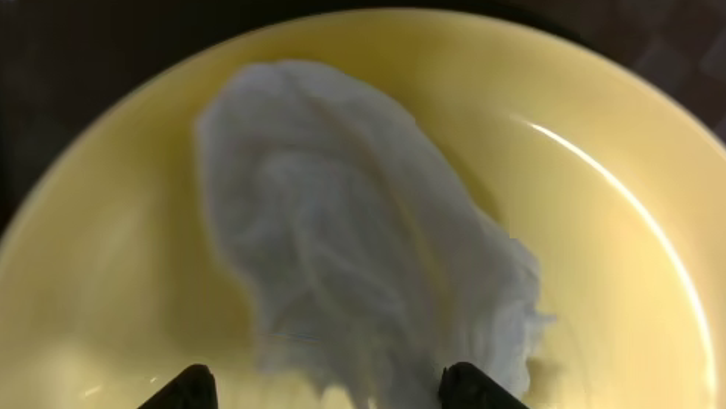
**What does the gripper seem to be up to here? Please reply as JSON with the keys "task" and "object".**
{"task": "picking up or placing down", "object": "crumpled white tissue or cloth"}

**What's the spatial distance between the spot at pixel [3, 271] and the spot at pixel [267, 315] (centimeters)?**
Roughly 5.5 centimetres

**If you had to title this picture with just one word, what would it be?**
Crumpled

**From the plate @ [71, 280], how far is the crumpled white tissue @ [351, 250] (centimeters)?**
Roughly 6.0 centimetres

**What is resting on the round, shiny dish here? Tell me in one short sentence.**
A crumpled white tissue or cloth is resting on it.

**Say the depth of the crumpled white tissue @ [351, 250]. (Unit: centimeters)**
Roughly 10.0 centimetres

